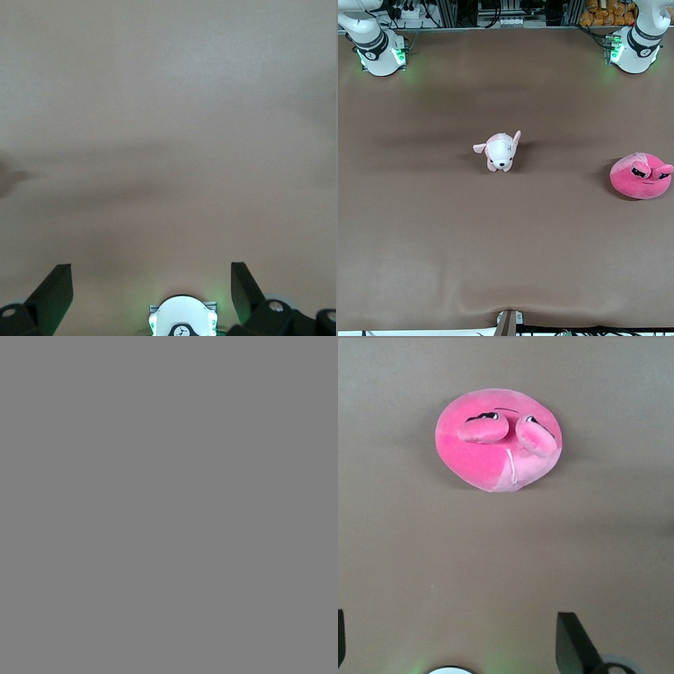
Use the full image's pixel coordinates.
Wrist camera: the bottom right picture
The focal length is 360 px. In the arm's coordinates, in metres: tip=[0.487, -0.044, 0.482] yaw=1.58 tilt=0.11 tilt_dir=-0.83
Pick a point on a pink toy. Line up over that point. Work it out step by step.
Pink toy: pixel (498, 439)
Spot straight below the gripper: (489, 492)
Error right in the picture ≈ 0.018 m
Error up in the picture ≈ 0.088 m
Picture right, in the arm's axes = (cos(yaw), sin(yaw)) = (cos(1.58), sin(1.58)) = (-0.009, 1.000)
Picture up, in the arm's axes = (-sin(yaw), cos(yaw)) = (-1.000, -0.009)
Move = error right × picture right + error up × picture up = 0.018 × (-0.009, 1.000) + 0.088 × (-1.000, -0.009) = (-0.088, 0.017) m
Target = tip + move = (0.487, -0.044) + (-0.088, 0.017) = (0.399, -0.027) m
Length of the move = √((-0.088)² + 0.017²) = 0.090 m
Lined up before the move (within 0.02 m)? 0.090 ≥ 0.02, so no
